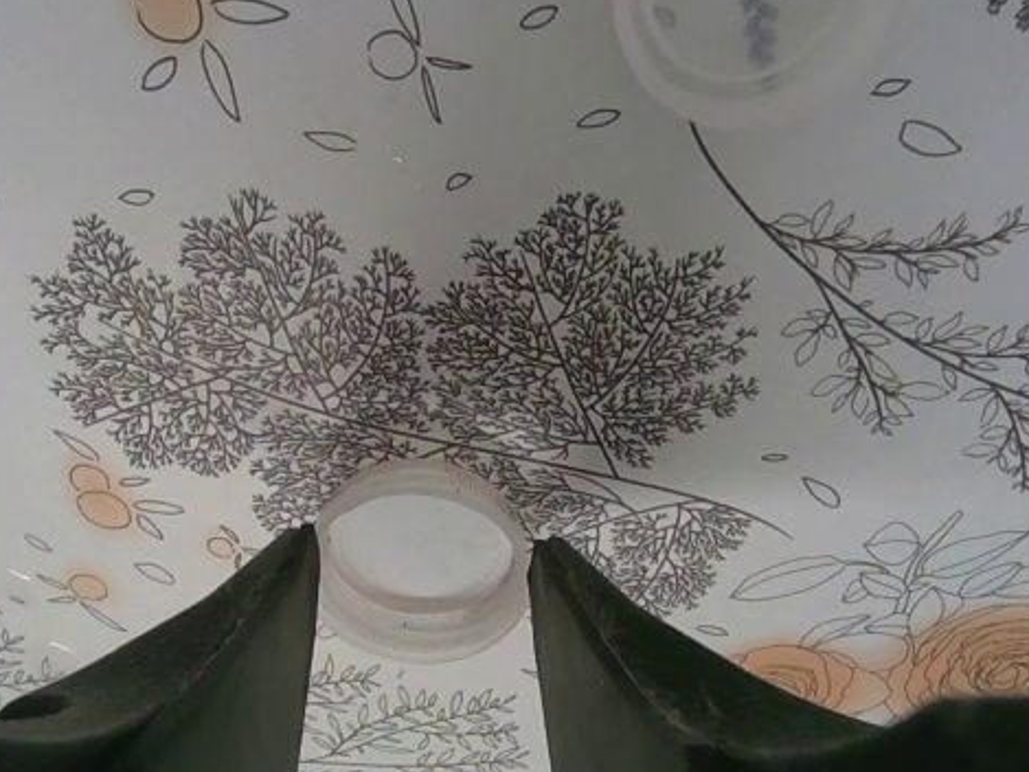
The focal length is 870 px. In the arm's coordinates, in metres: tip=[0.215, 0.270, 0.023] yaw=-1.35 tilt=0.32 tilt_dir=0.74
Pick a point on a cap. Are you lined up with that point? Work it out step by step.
Cap: pixel (424, 558)
Where the gripper would land: (434, 503)
Error right in the picture ~ -0.002 m
Error up in the picture ~ -0.014 m
Picture right, in the arm's axes = (cos(yaw), sin(yaw)) = (cos(-1.35), sin(-1.35)) = (0.219, -0.976)
Picture up, in the arm's axes = (-sin(yaw), cos(yaw)) = (0.976, 0.219)
Move = error right * picture right + error up * picture up = -0.002 * (0.219, -0.976) + (-0.014) * (0.976, 0.219) = (-0.014, -0.001) m
Target = tip + move = (0.215, 0.270) + (-0.014, -0.001) = (0.201, 0.269) m
Length of the move = sqrt((-0.014)**2 + (-0.001)**2) = 0.014 m
Lined up (within 0.02 m)? 0.014 < 0.02, so yes
